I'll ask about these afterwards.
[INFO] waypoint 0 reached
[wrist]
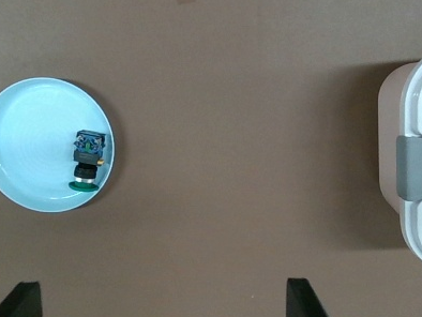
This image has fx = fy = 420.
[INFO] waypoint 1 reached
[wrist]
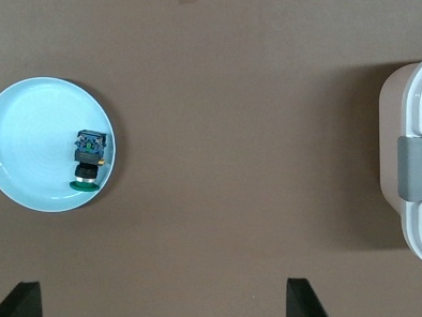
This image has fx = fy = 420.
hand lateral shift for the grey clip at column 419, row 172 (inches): 9.3 to the right
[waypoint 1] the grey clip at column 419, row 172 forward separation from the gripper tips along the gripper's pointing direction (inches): 9.8
